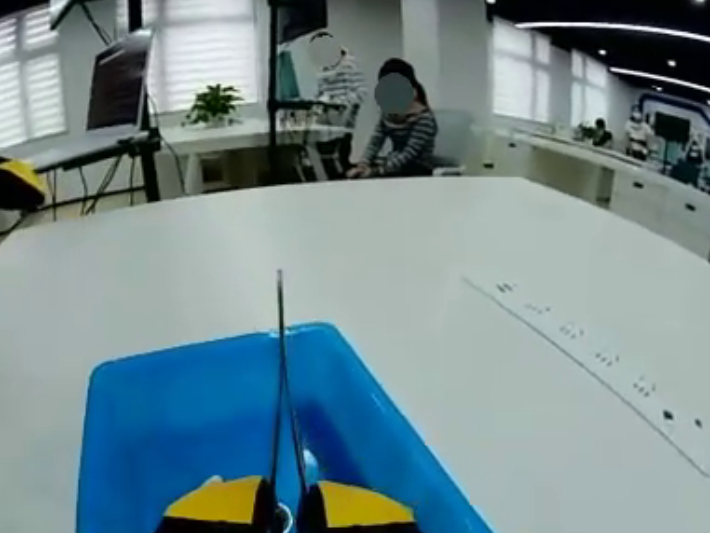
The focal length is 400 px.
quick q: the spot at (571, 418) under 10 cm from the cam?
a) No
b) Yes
a

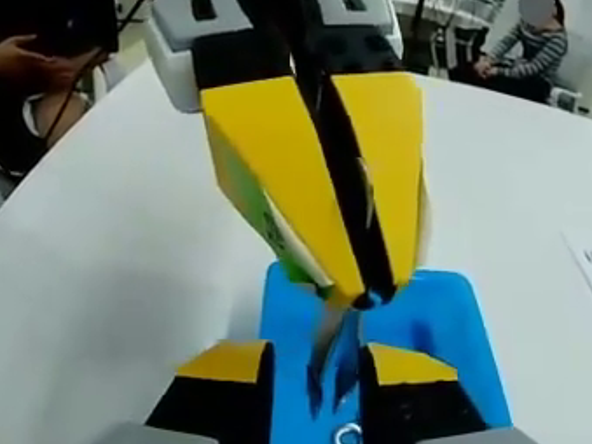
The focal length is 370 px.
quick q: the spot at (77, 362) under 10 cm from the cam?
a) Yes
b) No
b

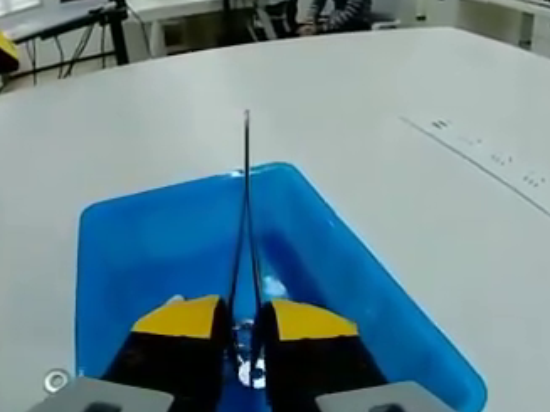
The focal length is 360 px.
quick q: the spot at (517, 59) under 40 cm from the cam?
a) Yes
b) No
b

